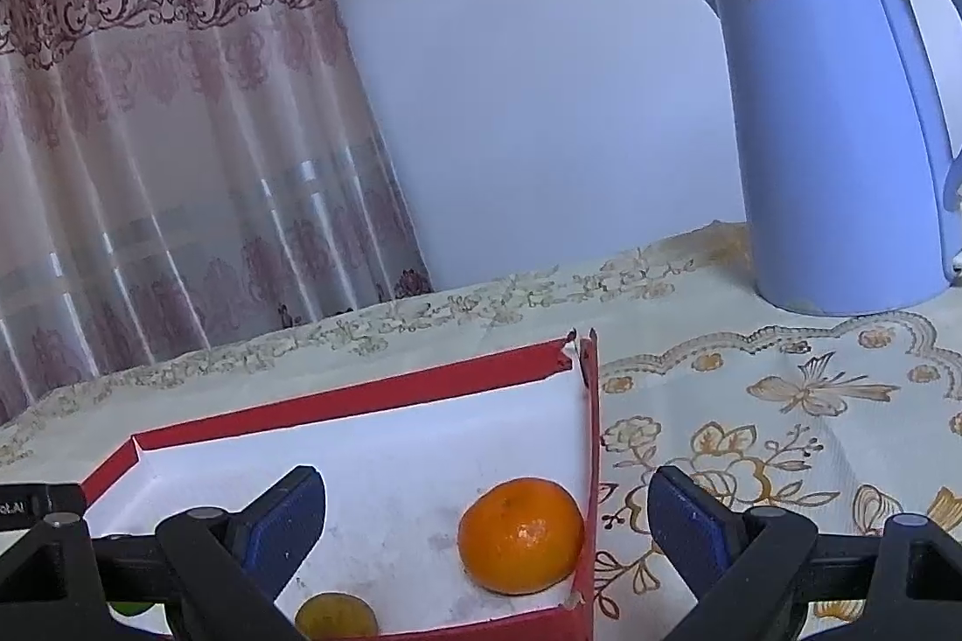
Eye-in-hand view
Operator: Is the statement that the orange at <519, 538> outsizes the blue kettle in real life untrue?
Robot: Yes.
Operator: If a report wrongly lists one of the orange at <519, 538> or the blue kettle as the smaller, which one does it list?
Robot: The blue kettle.
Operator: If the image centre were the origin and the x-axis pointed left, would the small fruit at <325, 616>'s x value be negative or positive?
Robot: Positive.
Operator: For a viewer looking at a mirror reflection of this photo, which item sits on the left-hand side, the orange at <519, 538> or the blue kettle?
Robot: The blue kettle.
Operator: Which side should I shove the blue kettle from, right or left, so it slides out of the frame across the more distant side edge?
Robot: Right.
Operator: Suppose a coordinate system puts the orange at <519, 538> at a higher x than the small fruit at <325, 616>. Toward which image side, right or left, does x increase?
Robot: Right.
